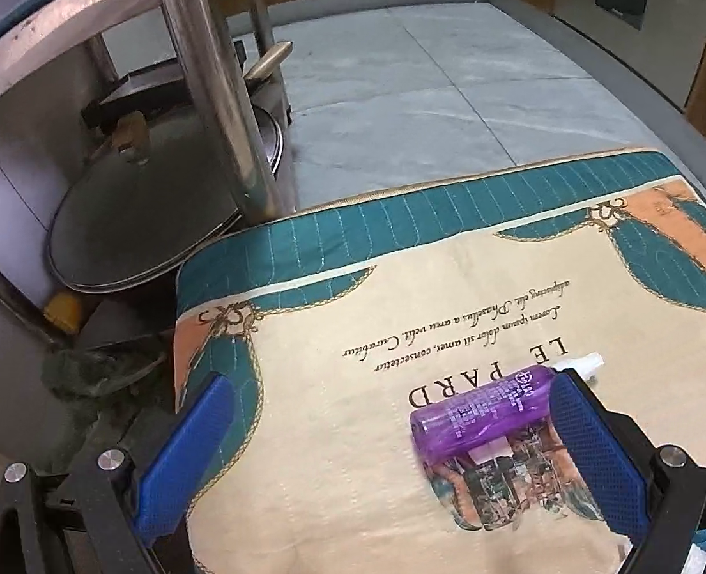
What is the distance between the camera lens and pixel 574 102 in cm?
77.3

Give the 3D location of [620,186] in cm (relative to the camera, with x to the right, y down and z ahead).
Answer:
(24.9, -9.3, 29.9)

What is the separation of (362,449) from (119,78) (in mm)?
841

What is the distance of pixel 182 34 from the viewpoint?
0.593 ft

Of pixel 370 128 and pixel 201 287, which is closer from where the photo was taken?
pixel 201 287

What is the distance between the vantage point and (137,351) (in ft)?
1.387

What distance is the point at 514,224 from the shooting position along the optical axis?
292 mm

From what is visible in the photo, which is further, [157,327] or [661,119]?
[661,119]

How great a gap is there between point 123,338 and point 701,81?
1.091 meters

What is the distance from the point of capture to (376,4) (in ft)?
4.052

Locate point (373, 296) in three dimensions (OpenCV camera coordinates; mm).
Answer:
(14, 7, 273)

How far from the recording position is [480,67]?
90.1 centimetres

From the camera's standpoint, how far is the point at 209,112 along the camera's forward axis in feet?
0.757

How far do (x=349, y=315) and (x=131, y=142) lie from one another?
298 millimetres

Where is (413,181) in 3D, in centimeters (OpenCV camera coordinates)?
(10.4, -18.5, 66.7)

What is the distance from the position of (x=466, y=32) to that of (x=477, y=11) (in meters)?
0.278

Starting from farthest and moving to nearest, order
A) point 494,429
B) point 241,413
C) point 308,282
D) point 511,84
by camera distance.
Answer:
point 511,84, point 308,282, point 241,413, point 494,429

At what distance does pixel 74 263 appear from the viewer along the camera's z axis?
13.72 inches

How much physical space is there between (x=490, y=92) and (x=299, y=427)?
34.66 inches

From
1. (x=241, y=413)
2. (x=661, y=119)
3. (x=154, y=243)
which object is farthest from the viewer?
(x=661, y=119)

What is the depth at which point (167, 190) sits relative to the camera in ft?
1.251

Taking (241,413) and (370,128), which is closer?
(241,413)

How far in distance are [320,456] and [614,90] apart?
1097mm
